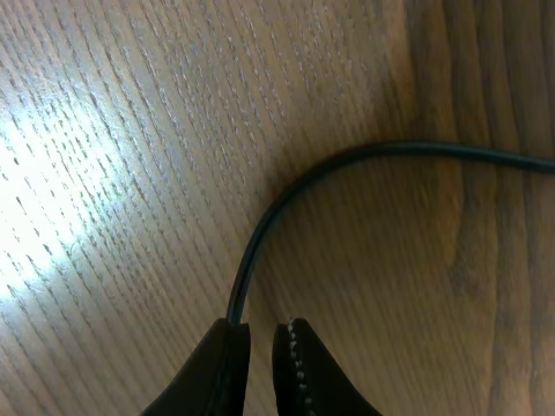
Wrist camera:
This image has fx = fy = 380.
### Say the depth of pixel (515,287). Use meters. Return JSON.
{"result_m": 0.154}

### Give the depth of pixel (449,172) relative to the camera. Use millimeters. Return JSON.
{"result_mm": 135}

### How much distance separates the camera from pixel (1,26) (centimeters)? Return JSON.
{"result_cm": 10.4}

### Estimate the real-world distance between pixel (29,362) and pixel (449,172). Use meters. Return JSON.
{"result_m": 0.169}

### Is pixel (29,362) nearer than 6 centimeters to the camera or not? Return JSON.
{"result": false}

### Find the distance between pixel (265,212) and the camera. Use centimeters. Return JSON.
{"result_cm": 13.0}

